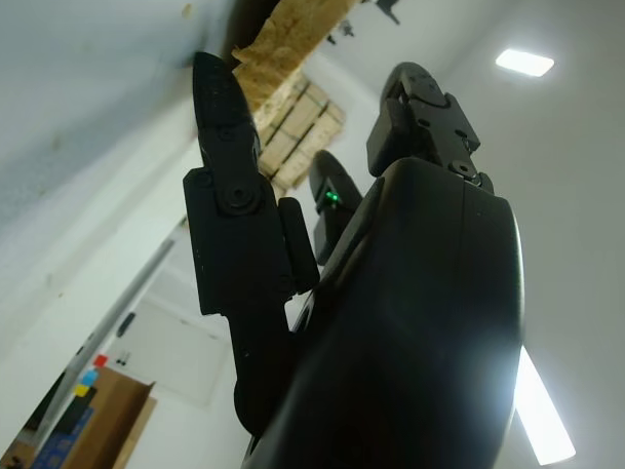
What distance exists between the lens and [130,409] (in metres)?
2.283

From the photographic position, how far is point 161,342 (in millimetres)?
2719

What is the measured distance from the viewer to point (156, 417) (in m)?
2.434

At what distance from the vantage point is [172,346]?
2748 millimetres

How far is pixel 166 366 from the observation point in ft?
8.666

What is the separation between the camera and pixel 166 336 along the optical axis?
2.763 meters

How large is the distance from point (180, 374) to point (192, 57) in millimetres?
3065

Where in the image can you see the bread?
(291, 23)

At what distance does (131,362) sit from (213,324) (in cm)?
74.4

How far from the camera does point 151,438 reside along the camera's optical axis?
235.2cm

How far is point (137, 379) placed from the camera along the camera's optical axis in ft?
8.187

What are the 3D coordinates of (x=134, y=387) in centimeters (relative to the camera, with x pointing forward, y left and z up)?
(237.4, 137.7, -118.6)

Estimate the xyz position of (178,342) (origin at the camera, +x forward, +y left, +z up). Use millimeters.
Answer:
(2788, 1219, -976)
